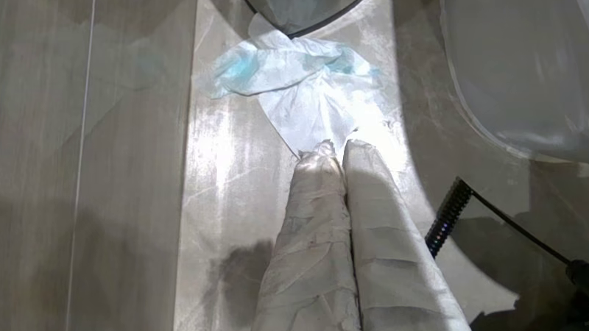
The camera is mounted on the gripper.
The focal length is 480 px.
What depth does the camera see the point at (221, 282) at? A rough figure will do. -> around 24 inches
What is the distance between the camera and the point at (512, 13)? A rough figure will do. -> around 19 inches
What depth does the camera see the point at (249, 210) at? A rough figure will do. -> around 25 inches
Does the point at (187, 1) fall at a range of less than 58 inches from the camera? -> yes
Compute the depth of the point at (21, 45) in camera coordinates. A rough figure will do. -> around 11 inches
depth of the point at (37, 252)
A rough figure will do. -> around 12 inches
